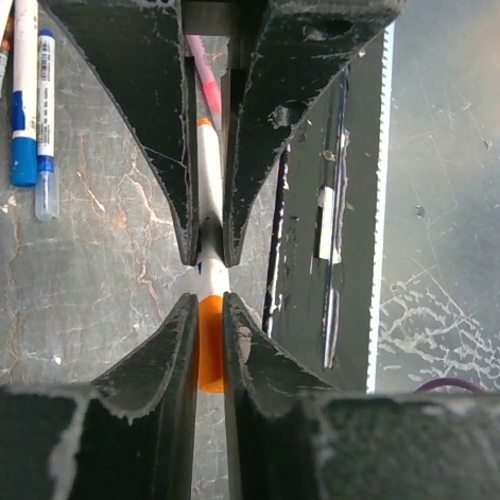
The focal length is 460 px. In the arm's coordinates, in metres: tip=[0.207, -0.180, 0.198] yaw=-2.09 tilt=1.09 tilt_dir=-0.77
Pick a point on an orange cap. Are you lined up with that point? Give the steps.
Orange cap: pixel (211, 352)
Going straight down, the gripper lands at: (93, 311)
Gap right in the image: about 0.000 m
Gap up in the image: about -0.016 m
Image right, in the arm's axes = (cos(yaw), sin(yaw)) = (cos(-2.09), sin(-2.09)) = (-0.496, -0.868)
Image up, in the arm's axes = (-sin(yaw), cos(yaw)) = (0.868, -0.496)
Move = gap right * image right + gap up * image up = 0.000 * (-0.496, -0.868) + (-0.016) * (0.868, -0.496) = (-0.014, 0.008) m
Goal = tip + move = (0.207, -0.180) + (-0.014, 0.008) = (0.193, -0.172) m
Length of the move = sqrt((-0.014)^2 + 0.008^2) = 0.016 m
Lined up (within 0.02 m)? 0.016 < 0.02, so yes
